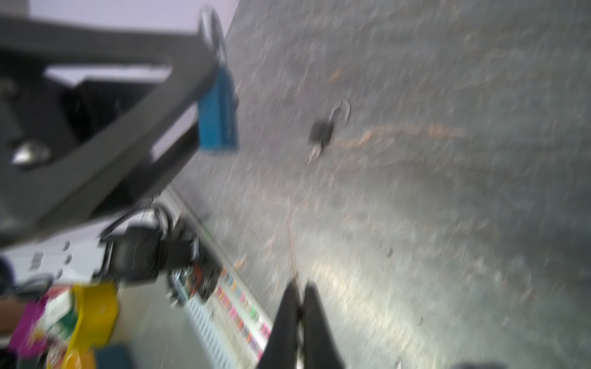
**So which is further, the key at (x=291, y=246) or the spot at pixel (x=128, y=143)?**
The key at (x=291, y=246) sits farther back.

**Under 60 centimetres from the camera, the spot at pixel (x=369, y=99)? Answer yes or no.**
Yes

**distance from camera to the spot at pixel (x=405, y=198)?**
Around 22.8 centimetres.

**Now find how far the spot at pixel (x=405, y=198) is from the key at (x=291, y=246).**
16.0 centimetres

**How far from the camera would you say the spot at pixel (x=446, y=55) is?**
Approximately 22.8 centimetres.

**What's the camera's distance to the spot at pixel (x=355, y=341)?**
Around 23.4 centimetres.

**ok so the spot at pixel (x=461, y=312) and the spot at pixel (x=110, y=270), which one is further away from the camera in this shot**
That's the spot at pixel (x=110, y=270).

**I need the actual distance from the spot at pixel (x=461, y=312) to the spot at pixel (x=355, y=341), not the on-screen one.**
~10.8 centimetres

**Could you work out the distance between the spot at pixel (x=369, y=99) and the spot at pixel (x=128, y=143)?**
approx 27.0 centimetres

